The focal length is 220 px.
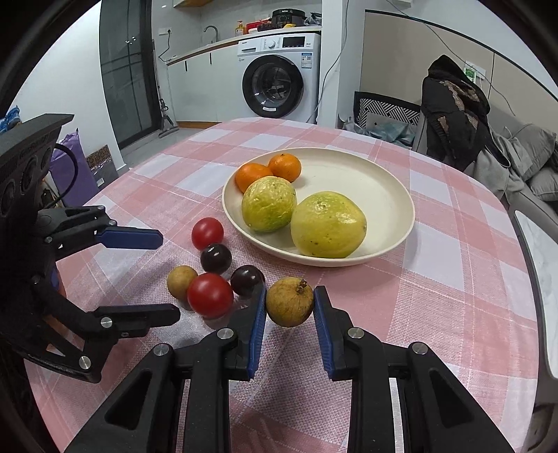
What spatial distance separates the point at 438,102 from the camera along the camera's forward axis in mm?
611

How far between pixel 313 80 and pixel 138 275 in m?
1.359

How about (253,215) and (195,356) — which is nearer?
(195,356)

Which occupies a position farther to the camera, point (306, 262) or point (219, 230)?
point (219, 230)

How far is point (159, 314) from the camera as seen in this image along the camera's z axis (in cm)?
10.7

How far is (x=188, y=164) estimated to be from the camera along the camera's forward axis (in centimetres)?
30.7

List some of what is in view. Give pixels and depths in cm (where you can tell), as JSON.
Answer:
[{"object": "dark jacket", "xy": [449, 105]}, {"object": "washing machine", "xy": [275, 87], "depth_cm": 131.1}, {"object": "cream plate", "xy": [390, 181], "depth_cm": 22.9}, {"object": "brown longan", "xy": [289, 301], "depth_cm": 10.7}]

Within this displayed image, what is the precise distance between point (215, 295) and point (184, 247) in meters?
0.084

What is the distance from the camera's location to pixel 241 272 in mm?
143

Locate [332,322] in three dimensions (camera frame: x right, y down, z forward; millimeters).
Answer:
(20, 36, 89)

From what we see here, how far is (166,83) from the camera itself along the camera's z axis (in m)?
1.623

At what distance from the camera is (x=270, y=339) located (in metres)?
0.132

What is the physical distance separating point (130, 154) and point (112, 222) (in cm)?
226.6

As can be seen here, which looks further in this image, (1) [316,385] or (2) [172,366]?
(1) [316,385]

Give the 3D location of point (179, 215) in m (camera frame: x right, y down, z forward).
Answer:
(-0.124, -0.029, 0.220)

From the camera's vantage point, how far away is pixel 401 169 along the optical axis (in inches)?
12.08

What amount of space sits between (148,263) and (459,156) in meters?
1.088

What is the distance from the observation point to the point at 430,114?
0.649 metres
